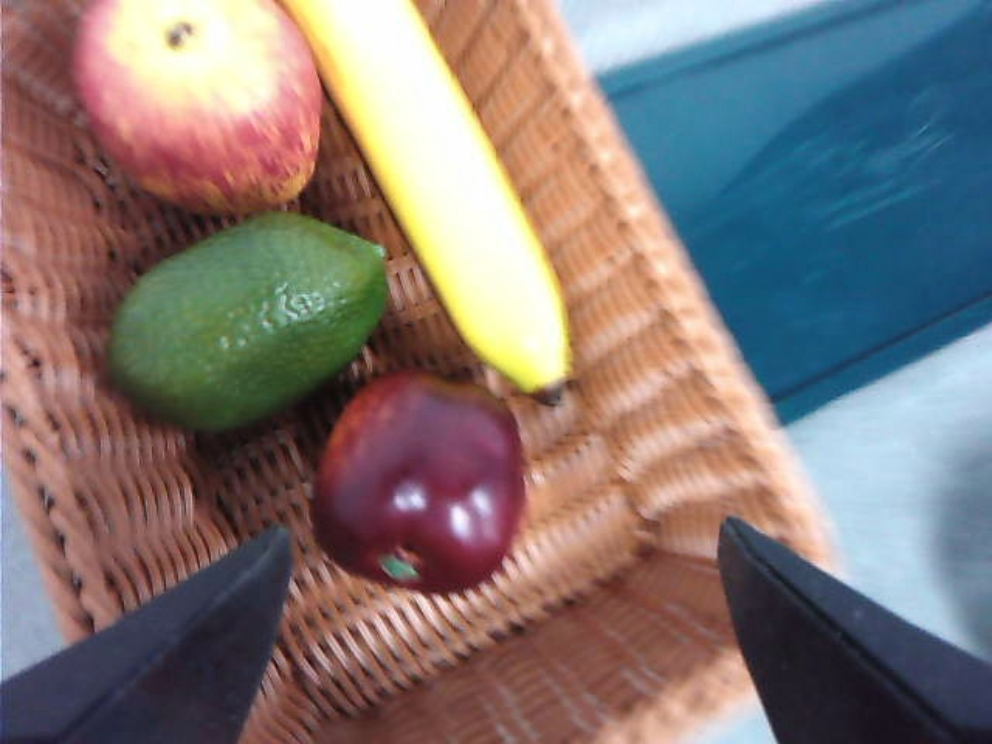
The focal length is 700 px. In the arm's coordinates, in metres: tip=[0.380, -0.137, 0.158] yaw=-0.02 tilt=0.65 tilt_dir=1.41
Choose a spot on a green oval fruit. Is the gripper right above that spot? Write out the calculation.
Green oval fruit: at (250, 318)
Spot straight below the gripper: (483, 555)
Gap right in the picture: about -0.066 m
Gap up in the picture: about 0.065 m
Picture right, in the arm's axes = (cos(yaw), sin(yaw)) = (cos(-0.02), sin(-0.02)) = (1.000, -0.020)
Picture up, in the arm's axes = (-sin(yaw), cos(yaw)) = (0.020, 1.000)
Move = gap right * picture right + gap up * picture up = -0.066 * (1.000, -0.020) + 0.065 * (0.020, 1.000) = (-0.065, 0.066) m
New position = tip + move = (0.380, -0.137) + (-0.065, 0.066) = (0.315, -0.071) m
Length of the move = sqrt((-0.065)^2 + 0.066^2) = 0.093 m
Lined up (within 0.02 m)? 0.093 >= 0.02, so no
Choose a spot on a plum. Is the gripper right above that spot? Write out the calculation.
Plum: at (420, 482)
Spot straight below the gripper: (483, 555)
Gap right in the picture: about -0.017 m
Gap up in the picture: about 0.019 m
Picture right, in the arm's axes = (cos(yaw), sin(yaw)) = (cos(-0.02), sin(-0.02)) = (1.000, -0.020)
Picture up, in the arm's axes = (-sin(yaw), cos(yaw)) = (0.020, 1.000)
Move = gap right * picture right + gap up * picture up = -0.017 * (1.000, -0.020) + 0.019 * (0.020, 1.000) = (-0.017, 0.019) m
New position = tip + move = (0.380, -0.137) + (-0.017, 0.019) = (0.363, -0.118) m
Length of the move = sqrt((-0.017)^2 + 0.019^2) = 0.025 m
Lined up (within 0.02 m)? 0.025 >= 0.02, so no
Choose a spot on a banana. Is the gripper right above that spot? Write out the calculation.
Banana: at (442, 186)
Spot straight below the gripper: (483, 555)
Gap right in the picture: about -0.013 m
Gap up in the picture: about 0.116 m
Picture right, in the arm's axes = (cos(yaw), sin(yaw)) = (cos(-0.02), sin(-0.02)) = (1.000, -0.020)
Picture up, in the arm's axes = (-sin(yaw), cos(yaw)) = (0.020, 1.000)
Move = gap right * picture right + gap up * picture up = -0.013 * (1.000, -0.020) + 0.116 * (0.020, 1.000) = (-0.011, 0.116) m
New position = tip + move = (0.380, -0.137) + (-0.011, 0.116) = (0.369, -0.021) m
Length of the move = sqrt((-0.011)^2 + 0.116^2) = 0.117 m
Lined up (within 0.02 m)? 0.117 >= 0.02, so no
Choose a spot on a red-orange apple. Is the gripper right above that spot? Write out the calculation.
Red-orange apple: at (194, 93)
Spot straight below the gripper: (483, 555)
Gap right in the picture: about -0.083 m
Gap up in the picture: about 0.124 m
Picture right, in the arm's axes = (cos(yaw), sin(yaw)) = (cos(-0.02), sin(-0.02)) = (1.000, -0.020)
Picture up, in the arm's axes = (-sin(yaw), cos(yaw)) = (0.020, 1.000)
Move = gap right * picture right + gap up * picture up = -0.083 * (1.000, -0.020) + 0.124 * (0.020, 1.000) = (-0.081, 0.126) m
New position = tip + move = (0.380, -0.137) + (-0.081, 0.126) = (0.299, -0.011) m
Length of the move = sqrt((-0.081)^2 + 0.126^2) = 0.150 m
Lined up (within 0.02 m)? 0.150 >= 0.02, so no
